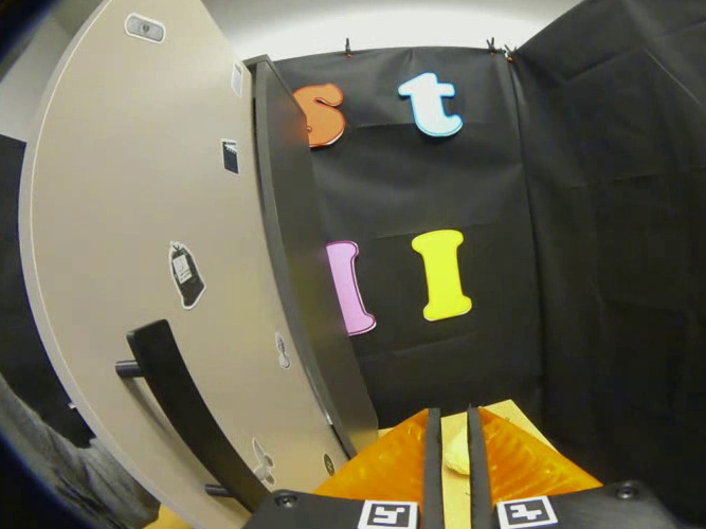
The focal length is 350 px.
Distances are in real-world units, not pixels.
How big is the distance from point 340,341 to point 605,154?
0.81 meters

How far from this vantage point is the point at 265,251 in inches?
16.02

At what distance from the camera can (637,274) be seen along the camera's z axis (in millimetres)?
591

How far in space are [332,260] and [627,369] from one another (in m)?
0.89

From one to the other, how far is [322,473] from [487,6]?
1.69 m

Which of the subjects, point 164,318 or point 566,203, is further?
point 566,203

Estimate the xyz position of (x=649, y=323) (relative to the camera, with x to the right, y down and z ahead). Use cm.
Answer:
(68.3, 17.1, 56.1)

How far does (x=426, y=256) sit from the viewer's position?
966mm

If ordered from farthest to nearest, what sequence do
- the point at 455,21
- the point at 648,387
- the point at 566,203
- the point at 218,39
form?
the point at 455,21 > the point at 566,203 > the point at 648,387 > the point at 218,39

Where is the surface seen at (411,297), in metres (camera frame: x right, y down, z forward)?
(0.168, 0.111, 0.973)

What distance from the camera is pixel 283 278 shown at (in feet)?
1.39

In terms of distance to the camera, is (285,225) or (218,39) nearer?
(218,39)

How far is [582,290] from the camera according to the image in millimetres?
799

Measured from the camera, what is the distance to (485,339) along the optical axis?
0.97m

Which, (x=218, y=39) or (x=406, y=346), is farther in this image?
(x=406, y=346)

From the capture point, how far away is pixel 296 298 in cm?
43.6

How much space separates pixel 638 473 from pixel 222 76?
4.449 ft

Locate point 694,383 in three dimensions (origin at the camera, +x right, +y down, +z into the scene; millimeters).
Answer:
(718, 323, 409)

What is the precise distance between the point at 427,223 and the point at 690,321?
767mm

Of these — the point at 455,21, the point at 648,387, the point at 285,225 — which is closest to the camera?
the point at 285,225

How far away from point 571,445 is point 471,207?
3.395 feet

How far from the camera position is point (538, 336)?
964 mm

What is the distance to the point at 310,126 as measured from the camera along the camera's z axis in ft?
3.08
